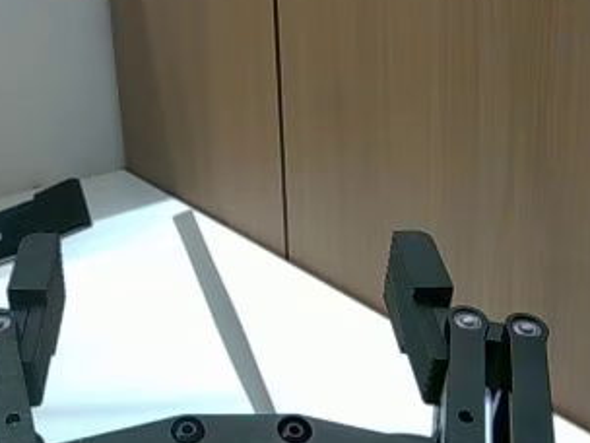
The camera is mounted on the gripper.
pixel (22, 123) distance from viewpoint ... 845 millimetres
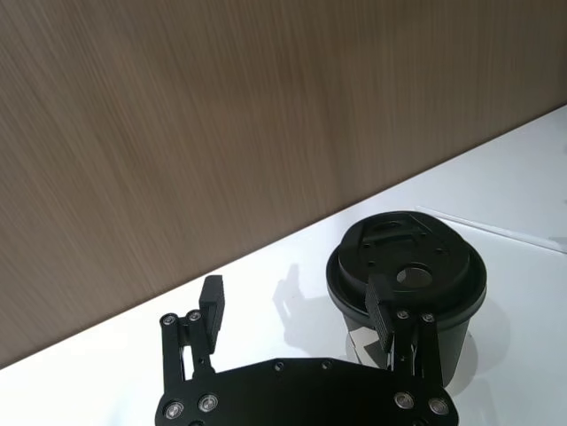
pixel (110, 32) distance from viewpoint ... 280 millimetres
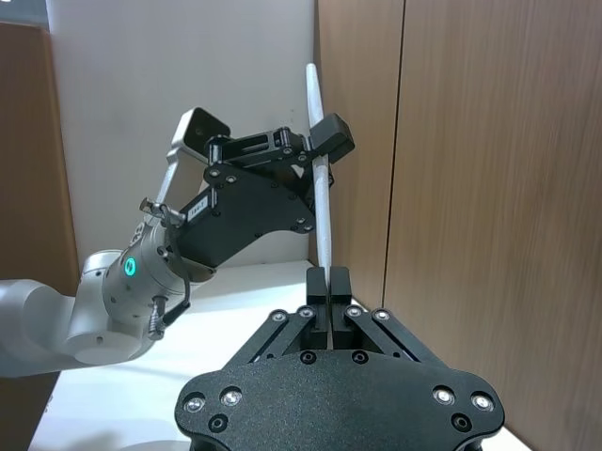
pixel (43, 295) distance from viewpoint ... 320 millimetres
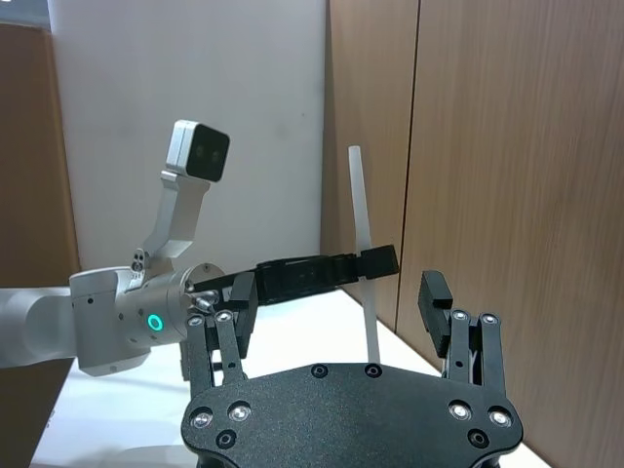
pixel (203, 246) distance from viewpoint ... 846 millimetres
